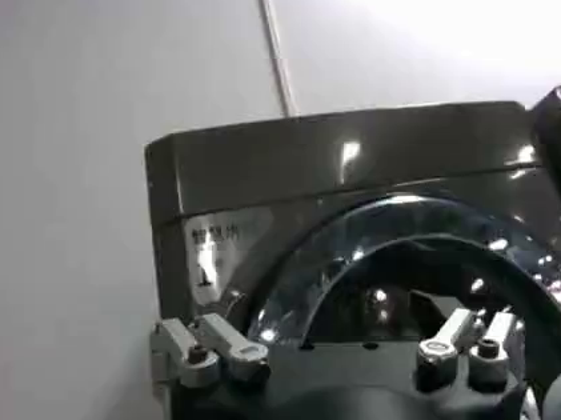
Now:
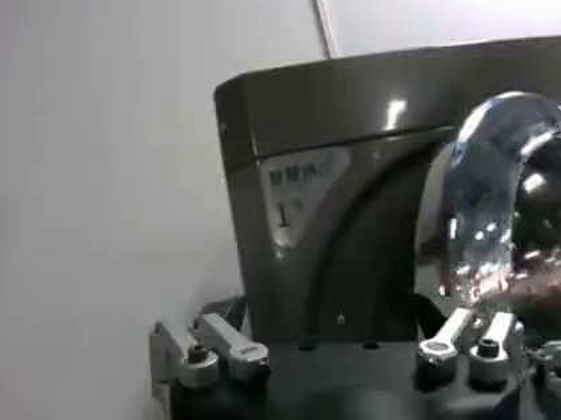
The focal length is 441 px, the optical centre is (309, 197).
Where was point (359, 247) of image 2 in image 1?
[279, 306]
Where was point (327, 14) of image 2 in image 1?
[284, 64]
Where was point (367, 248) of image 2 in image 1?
[287, 307]
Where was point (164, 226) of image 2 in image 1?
[112, 272]
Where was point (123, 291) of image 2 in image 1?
[64, 340]
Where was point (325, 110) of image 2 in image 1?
[252, 171]
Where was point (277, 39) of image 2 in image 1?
[235, 87]
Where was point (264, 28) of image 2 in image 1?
[222, 77]
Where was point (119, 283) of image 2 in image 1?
[60, 332]
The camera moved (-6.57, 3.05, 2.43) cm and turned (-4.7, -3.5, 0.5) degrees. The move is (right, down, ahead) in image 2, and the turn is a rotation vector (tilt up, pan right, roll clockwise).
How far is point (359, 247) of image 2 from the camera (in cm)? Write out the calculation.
Match in image 1: (279, 306)
Lens distortion: small
Corrected for the turn = (279, 306) rotated by (4.7, 3.5, -0.5) degrees = (307, 268)
Shift in x = 307 - 359 = -52 px
Pixels from centre = 307 - 309 = -2 px
Depth = (focal length * move right - pixels from centre * move ahead) / shift = (441 * (-6.57) - (-2) * 2.43) / (-52) = (-2897.37 - (-4.86)) / (-52) = -2892.51 / (-52) = 55.6 cm
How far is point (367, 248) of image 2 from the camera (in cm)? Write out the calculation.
Match in image 1: (287, 307)
Lens distortion: small
Corrected for the turn = (287, 307) rotated by (4.7, 3.5, -0.5) degrees = (315, 269)
Shift in x = 315 - 367 = -52 px
Pixels from centre = 315 - 309 = 6 px
Depth = (focal length * move right - pixels from centre * move ahead) / shift = (441 * (-6.57) - 6 * 2.43) / (-52) = (-2897.37 - 14.58) / (-52) = -2911.95 / (-52) = 56.0 cm
